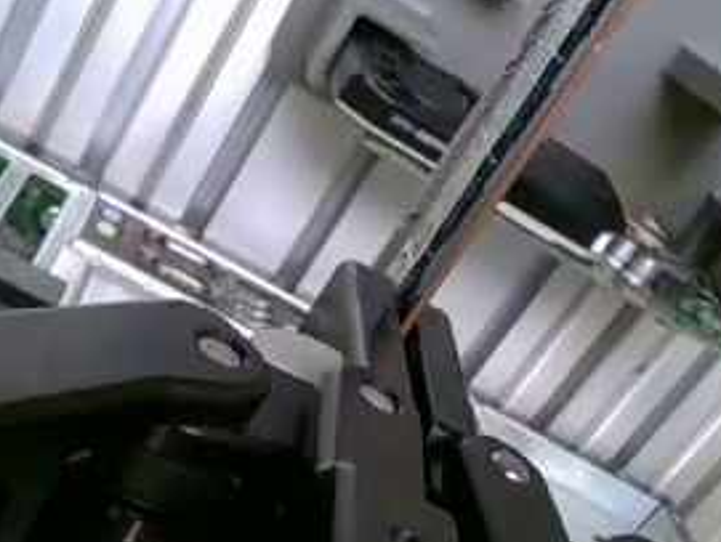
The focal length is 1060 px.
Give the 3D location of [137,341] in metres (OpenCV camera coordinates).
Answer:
(-0.022, 0.007, 0.101)

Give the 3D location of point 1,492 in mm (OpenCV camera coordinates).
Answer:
(-30, 19, 86)

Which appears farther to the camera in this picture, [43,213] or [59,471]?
[43,213]

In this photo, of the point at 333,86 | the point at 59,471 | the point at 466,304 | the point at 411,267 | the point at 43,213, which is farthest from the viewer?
the point at 466,304

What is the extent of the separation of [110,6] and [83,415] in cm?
27.3

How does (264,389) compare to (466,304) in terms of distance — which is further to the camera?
(466,304)

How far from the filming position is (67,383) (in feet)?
0.291

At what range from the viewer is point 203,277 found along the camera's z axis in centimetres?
34.0

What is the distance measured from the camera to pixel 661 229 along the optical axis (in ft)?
1.145

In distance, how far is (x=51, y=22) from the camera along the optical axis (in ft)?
1.114

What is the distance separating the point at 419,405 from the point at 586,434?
0.984 feet

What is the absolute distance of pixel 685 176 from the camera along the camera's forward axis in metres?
0.368

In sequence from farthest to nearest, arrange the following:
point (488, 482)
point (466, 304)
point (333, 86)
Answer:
1. point (466, 304)
2. point (333, 86)
3. point (488, 482)

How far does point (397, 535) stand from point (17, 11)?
290 millimetres

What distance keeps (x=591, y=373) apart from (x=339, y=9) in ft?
0.561

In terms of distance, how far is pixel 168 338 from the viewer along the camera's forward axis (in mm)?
104

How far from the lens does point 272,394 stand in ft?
0.372

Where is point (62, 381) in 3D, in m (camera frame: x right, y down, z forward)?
(-0.025, 0.009, 0.089)

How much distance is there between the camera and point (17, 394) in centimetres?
8.4

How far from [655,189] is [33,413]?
0.316 m

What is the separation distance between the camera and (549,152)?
1.042ft

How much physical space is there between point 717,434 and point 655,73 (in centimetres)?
15.2

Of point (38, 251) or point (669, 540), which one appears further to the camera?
point (669, 540)
